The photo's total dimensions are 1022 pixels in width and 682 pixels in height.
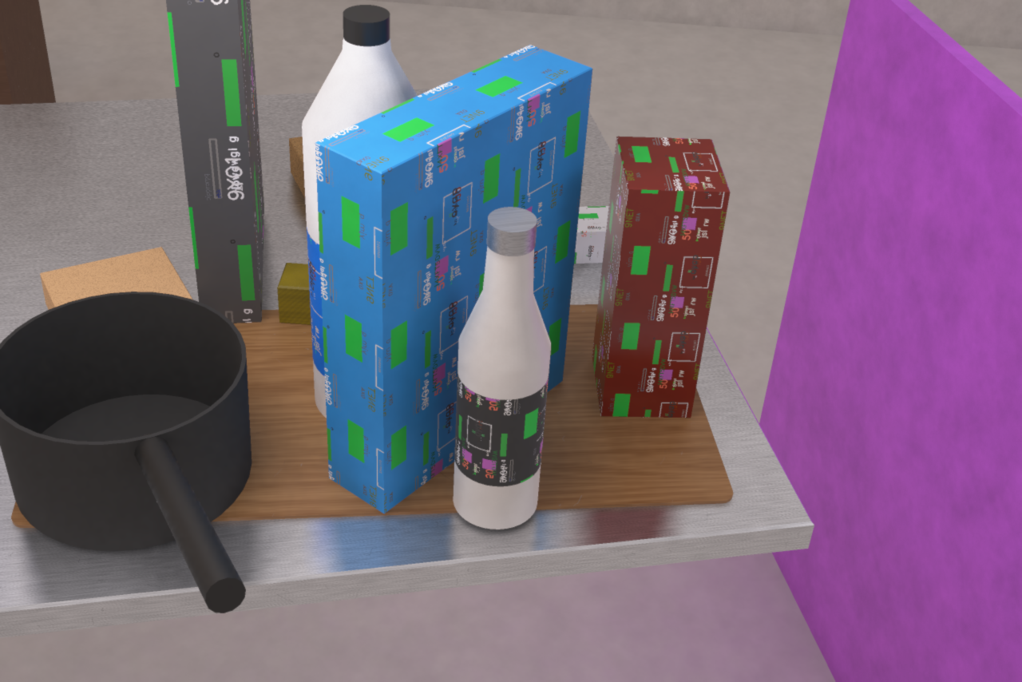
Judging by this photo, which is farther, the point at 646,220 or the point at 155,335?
the point at 155,335

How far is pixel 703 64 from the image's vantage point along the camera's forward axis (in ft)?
10.749

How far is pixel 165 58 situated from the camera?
10.288 ft

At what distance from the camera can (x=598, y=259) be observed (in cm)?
118.0

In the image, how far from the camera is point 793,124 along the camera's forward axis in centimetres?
302.6

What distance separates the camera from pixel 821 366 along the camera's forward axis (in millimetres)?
1667

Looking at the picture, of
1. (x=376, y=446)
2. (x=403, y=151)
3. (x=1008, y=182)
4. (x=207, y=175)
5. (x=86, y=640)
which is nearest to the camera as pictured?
(x=403, y=151)

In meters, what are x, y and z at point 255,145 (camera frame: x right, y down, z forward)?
(-0.216, -0.165, 1.090)

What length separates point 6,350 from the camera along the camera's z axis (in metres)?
0.883

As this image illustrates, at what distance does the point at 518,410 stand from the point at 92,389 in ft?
1.132

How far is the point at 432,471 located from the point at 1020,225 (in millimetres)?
637

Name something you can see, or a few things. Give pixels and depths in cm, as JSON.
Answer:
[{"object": "bottle", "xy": [502, 382], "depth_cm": 81.9}, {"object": "pot", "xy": [123, 394], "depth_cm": 98.2}]

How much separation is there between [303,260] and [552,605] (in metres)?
0.793

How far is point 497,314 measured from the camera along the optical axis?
80.4 centimetres

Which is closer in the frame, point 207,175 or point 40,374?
point 40,374

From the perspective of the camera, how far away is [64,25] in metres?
3.265

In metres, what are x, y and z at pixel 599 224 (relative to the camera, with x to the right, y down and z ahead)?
(0.080, -0.106, 1.172)

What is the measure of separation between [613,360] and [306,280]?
0.271 m
